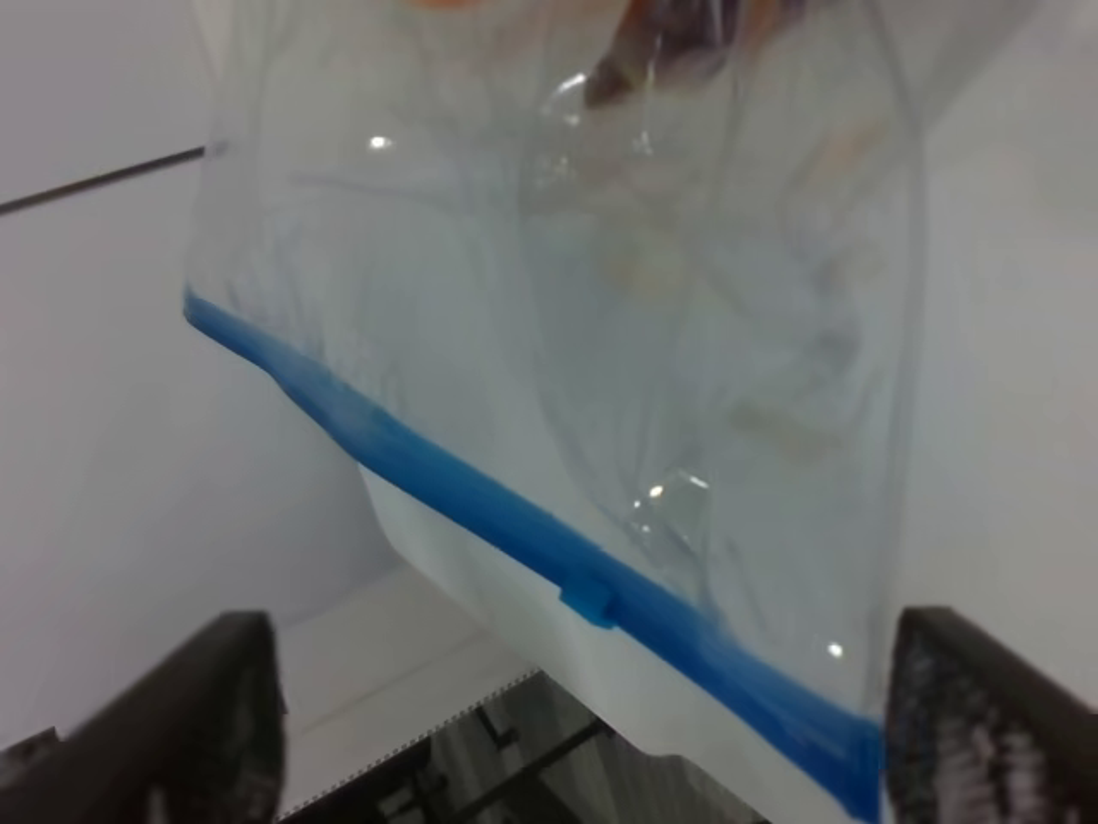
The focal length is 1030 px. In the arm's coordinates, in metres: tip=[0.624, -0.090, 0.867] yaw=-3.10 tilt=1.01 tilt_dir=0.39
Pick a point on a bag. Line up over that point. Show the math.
Bag: pixel (687, 292)
Going straight down, the gripper lands: right of the picture
Error right in the picture ~ -0.139 m
Error up in the picture ~ -0.068 m
Picture right, in the arm's axes = (cos(yaw), sin(yaw)) = (cos(-3.10), sin(-3.10)) = (-0.999, -0.042)
Picture up, in the arm's axes = (-sin(yaw), cos(yaw)) = (0.042, -0.999)
Move = error right * picture right + error up * picture up = -0.139 * (-0.999, -0.042) + (-0.068) * (0.042, -0.999) = (0.136, 0.074) m
New position = tip + move = (0.624, -0.090) + (0.136, 0.074) = (0.760, -0.016) m
Length of the move = sqrt(0.136**2 + 0.074**2) = 0.155 m
Lined up before the move (within 0.02 m)? 0.155 >= 0.02, so no
